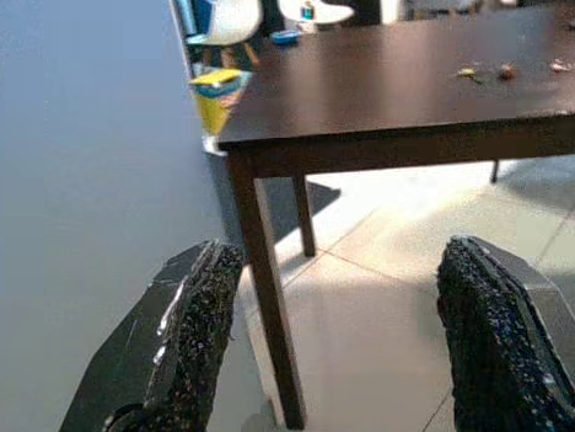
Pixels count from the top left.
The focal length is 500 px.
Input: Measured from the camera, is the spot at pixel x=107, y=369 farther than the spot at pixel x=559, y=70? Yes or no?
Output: no
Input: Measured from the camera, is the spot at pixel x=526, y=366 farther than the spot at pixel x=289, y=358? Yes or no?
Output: no
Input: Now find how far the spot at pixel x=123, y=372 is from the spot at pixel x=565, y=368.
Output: 61 mm
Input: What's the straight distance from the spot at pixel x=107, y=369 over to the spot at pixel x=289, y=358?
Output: 916 mm
